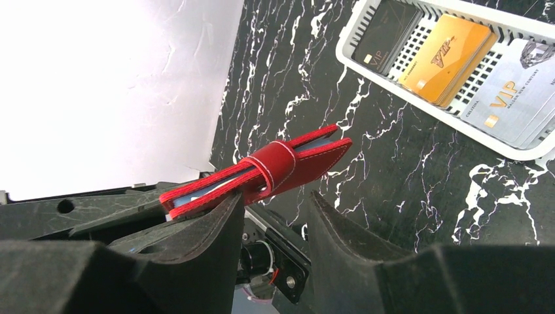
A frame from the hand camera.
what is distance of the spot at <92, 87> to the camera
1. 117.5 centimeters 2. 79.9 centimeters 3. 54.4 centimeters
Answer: 3. 54.4 centimeters
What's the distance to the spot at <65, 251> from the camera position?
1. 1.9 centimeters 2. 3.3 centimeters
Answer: 2. 3.3 centimeters
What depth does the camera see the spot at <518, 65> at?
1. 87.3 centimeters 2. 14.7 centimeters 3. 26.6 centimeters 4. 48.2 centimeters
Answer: 3. 26.6 centimeters
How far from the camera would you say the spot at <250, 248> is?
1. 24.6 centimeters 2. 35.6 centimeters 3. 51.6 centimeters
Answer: 3. 51.6 centimeters
